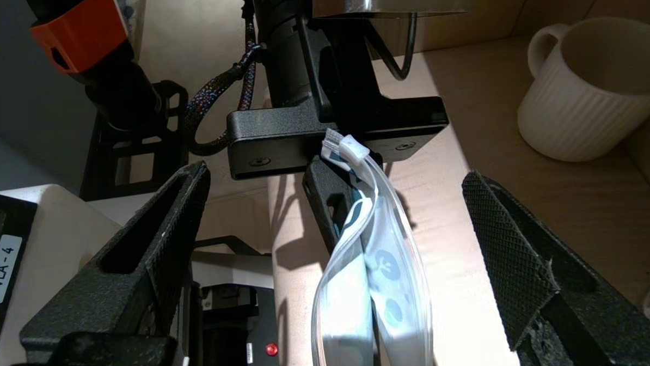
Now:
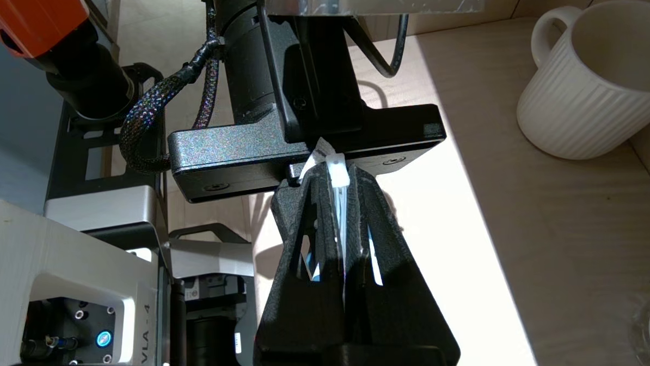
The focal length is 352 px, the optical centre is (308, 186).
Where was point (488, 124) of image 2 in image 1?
[490, 131]
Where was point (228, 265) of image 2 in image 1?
[241, 276]
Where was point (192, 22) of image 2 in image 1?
[210, 47]
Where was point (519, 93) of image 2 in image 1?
[519, 103]
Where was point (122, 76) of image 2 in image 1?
[152, 91]
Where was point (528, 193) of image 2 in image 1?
[529, 191]
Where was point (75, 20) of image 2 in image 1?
[117, 40]
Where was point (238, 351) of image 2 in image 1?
[249, 361]
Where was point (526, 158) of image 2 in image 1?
[527, 160]
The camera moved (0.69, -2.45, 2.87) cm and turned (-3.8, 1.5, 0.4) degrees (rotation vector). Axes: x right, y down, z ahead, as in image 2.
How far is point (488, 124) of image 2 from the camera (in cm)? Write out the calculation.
Same point in image 1: (490, 131)
Lens distortion: small
Corrected for the turn = (490, 131) rotated by (3.8, -1.5, -0.4) degrees = (480, 106)
Shift in y = 106 − 124 = -18 px
Pixels from centre = 106 − 186 = -80 px
Depth = (focal length × move down − pixels from centre × move ahead) / shift = (352 × (-2.45) − (-80) × 2.87) / (-18) = (-862.4 − (-229.6)) / (-18) = -632.8 / (-18) = 35.2 cm
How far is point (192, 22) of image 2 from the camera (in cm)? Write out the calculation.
Same point in image 1: (210, 47)
Lens distortion: small
Corrected for the turn = (210, 47) rotated by (3.8, -1.5, -0.4) degrees = (196, 19)
Shift in x = 196 − 192 = 4 px, too small to triangulate
Estimated depth ≈ 171.6 cm
